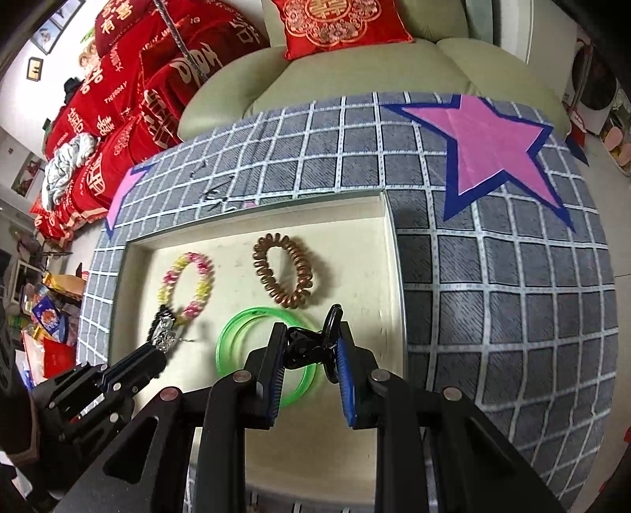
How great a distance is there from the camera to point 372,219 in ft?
0.598

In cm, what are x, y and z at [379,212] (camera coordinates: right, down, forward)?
(5.3, -4.3, 17.5)

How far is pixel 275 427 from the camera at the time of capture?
0.502 feet

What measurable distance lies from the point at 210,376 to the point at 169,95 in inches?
32.29

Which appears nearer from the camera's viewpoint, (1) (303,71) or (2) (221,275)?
(2) (221,275)

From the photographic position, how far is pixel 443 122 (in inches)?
7.61

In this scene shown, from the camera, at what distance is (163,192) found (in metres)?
0.293

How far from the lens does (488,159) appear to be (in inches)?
6.61

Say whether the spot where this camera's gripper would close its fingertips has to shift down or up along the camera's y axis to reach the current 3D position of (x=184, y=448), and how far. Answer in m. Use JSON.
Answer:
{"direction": "down", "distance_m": 0.017}

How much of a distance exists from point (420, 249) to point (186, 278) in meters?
0.213

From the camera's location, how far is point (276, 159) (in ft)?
0.778

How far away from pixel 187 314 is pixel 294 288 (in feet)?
0.343

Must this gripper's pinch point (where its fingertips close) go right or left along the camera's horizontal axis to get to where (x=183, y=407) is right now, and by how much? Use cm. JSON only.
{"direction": "left", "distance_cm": 4.2}

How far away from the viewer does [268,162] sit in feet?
0.782

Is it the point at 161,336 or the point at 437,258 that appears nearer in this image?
the point at 437,258

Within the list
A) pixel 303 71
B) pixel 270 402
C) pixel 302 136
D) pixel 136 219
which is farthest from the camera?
pixel 303 71

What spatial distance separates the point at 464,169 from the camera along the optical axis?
17.3cm

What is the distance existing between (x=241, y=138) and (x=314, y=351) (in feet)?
0.911

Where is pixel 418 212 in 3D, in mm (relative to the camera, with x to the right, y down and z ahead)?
(86, -45, 174)

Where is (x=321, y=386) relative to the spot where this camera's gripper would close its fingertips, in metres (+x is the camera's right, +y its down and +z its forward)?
(0.007, 0.045, 0.025)

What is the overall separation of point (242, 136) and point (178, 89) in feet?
1.904

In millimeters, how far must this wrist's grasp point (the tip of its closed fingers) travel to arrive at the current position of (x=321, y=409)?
65

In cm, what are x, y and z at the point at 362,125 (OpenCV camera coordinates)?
(5.6, -15.2, 22.0)

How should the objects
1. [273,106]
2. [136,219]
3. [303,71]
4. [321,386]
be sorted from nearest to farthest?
[321,386] < [136,219] < [273,106] < [303,71]

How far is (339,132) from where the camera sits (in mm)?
225

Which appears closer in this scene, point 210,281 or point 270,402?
point 270,402

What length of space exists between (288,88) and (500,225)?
55.5 cm
